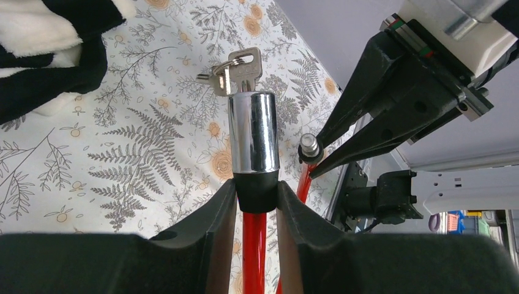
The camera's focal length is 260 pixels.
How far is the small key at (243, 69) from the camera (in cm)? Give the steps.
Actual size ≈ 2.0 cm
Endpoints: (229, 71), (261, 68)
Size in the image = √((261 − 229)² + (71 − 68)²) = 32 px
Depth = focal length × actual size / size in the image = 260 × 2.0 / 32 = 16.2 cm
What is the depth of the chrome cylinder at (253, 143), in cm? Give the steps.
Actual size ≈ 3.8 cm
Endpoints: (250, 92), (256, 173)
Size in the image = √((256 − 250)² + (173 − 92)²) = 81 px
Depth = focal length × actual size / size in the image = 260 × 3.8 / 81 = 12.2 cm
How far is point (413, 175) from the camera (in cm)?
45.4
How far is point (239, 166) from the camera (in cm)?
12.9
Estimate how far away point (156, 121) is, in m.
0.340
